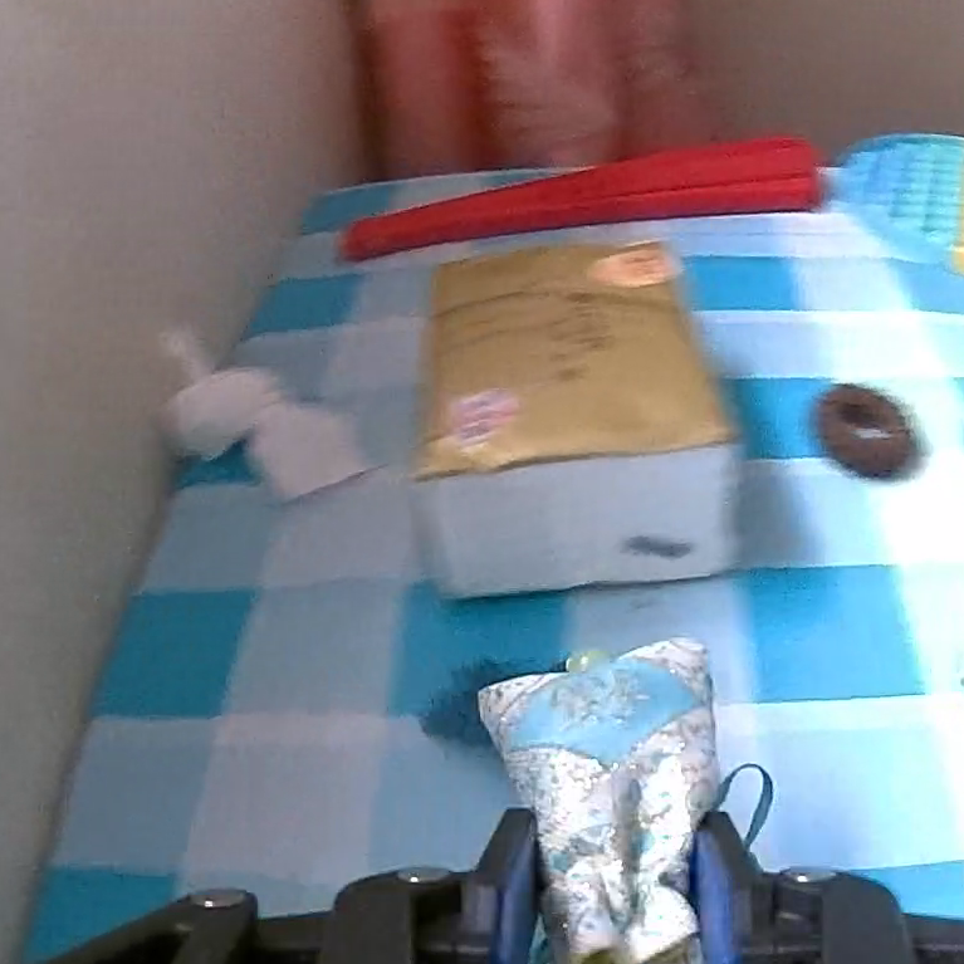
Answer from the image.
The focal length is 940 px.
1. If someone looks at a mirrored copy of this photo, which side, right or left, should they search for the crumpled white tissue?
right
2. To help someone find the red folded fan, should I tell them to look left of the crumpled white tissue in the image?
no
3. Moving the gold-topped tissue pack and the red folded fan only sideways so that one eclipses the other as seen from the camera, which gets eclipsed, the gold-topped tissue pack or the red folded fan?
the red folded fan
